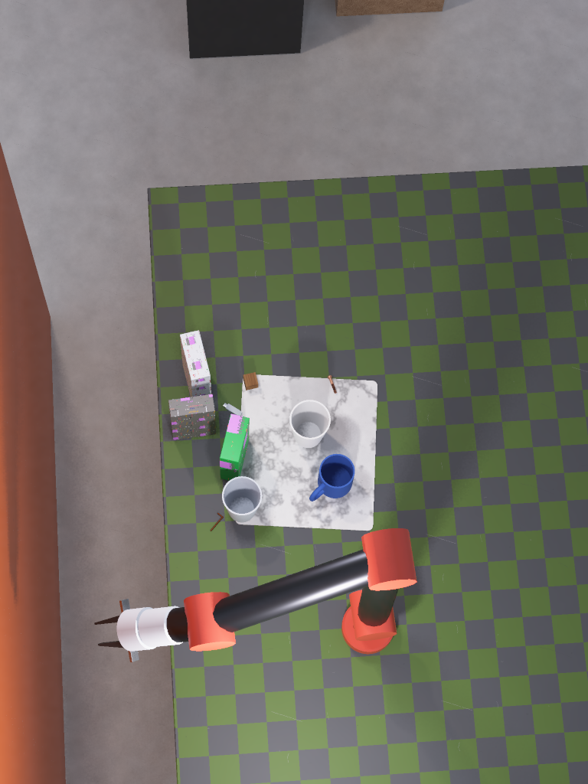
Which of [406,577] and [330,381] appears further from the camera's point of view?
[330,381]

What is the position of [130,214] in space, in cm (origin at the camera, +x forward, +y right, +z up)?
(472.9, -41.3, 44.8)

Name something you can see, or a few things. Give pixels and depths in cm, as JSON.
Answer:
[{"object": "cube", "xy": [250, 380], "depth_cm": 375.1}]

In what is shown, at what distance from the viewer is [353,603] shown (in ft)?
11.424

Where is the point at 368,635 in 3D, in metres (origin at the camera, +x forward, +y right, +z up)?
(3.463, 0.138, -0.451)

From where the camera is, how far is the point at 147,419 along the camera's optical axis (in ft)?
15.002

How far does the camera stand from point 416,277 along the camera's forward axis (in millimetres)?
3856

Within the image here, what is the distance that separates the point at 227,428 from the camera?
11.757 ft

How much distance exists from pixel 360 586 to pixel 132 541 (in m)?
1.537

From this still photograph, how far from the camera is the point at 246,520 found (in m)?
3.670

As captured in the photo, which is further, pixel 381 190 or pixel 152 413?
pixel 152 413

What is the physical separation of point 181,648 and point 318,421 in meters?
0.523

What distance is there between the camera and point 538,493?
3729 millimetres

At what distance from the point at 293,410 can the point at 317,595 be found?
0.674 m

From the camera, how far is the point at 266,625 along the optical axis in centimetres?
363.5

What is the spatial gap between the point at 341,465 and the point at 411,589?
28.2 cm

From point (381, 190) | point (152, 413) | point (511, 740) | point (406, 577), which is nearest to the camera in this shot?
point (406, 577)

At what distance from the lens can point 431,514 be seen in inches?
146.06
